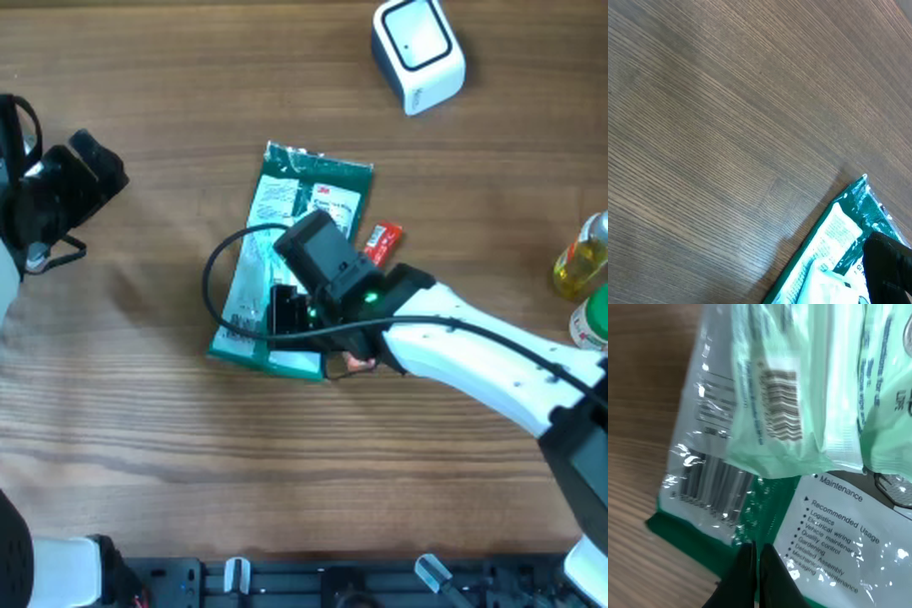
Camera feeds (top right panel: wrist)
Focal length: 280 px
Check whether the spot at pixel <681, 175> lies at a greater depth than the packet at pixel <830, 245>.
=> no
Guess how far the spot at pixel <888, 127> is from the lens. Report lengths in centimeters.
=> roughly 37.3 centimeters
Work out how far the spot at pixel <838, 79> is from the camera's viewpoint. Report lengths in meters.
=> roughly 0.326 meters
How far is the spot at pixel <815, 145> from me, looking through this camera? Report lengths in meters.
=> roughly 0.310 meters
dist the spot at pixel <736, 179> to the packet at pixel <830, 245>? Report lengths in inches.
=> roughly 5.2 inches
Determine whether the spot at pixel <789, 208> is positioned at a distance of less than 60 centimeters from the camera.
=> yes
